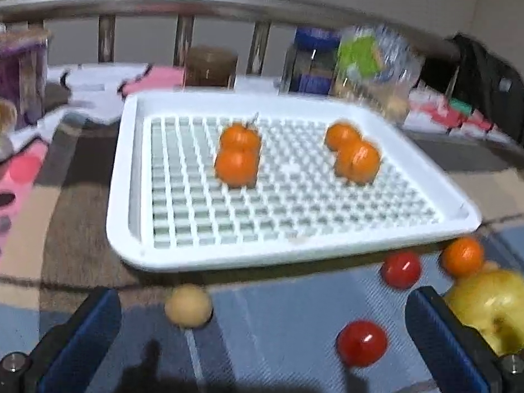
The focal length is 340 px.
1. What's the minimum gripper opening that fits around the tan fruit located at (188, 305) (cm)? Format: JSON
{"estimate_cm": 2.7}
2. how far is it the checked blanket located at (268, 386) to the tan fruit located at (188, 305)
Give it in cm. Format: JSON
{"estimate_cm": 6.4}
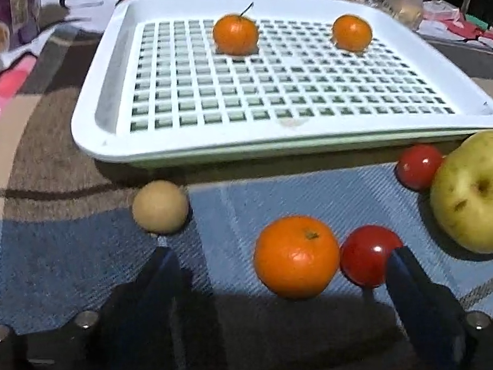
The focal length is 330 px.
3. What's the minimum gripper opening that fits around the orange located at (295, 256) (cm)? Format: JSON
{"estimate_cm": 3.7}
4. how far is it the white grid tray located at (286, 135) to the large green apple located at (491, 192)
Give it in cm. Format: JSON
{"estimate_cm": 10.8}
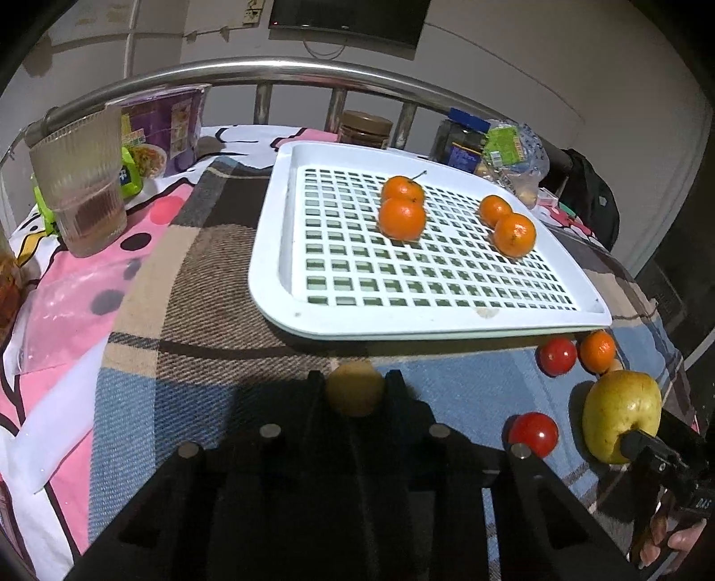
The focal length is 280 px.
5. What's the minimum gripper opening that fits around the small tan round fruit located at (355, 388) (cm)? Format: JSON
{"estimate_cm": 2.5}
6. how far is it the purple box located at (163, 125) to the white slotted tray located at (277, 250)
Give it in cm. Format: JSON
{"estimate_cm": 23.5}
